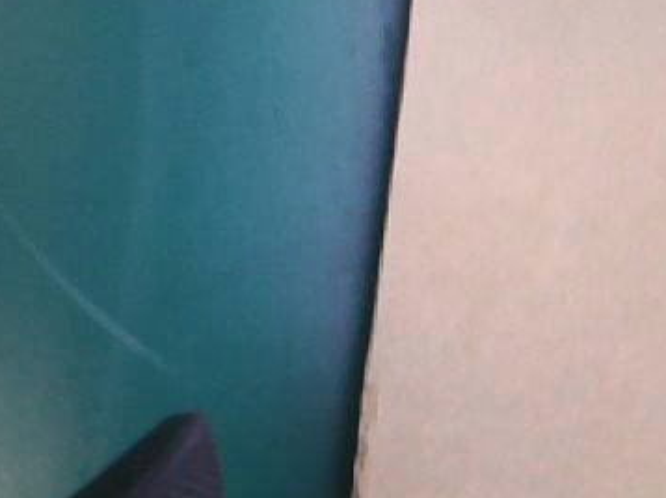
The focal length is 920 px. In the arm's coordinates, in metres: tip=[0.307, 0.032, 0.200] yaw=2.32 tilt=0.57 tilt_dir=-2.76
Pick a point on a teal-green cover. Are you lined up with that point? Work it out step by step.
Teal-green cover: at (140, 28)
Spot straight below the gripper: (366, 431)
Offset right in the image ≈ -0.055 m
Offset up in the image ≈ 0.103 m
Image right, in the arm's axes = (cos(yaw), sin(yaw)) = (cos(2.32), sin(2.32)) = (-0.681, 0.732)
Image up, in the arm's axes = (-sin(yaw), cos(yaw)) = (-0.732, -0.681)
Move = offset right × image right + offset up × image up = -0.055 × (-0.681, 0.732) + 0.103 × (-0.732, -0.681) = (-0.038, -0.110) m
New position = tip + move = (0.307, 0.032) + (-0.038, -0.110) = (0.269, -0.078) m
Distance to move = √((-0.038)² + (-0.110)²) = 0.116 m
Lined up (within 0.02 m)? 0.116 ≥ 0.02, so no
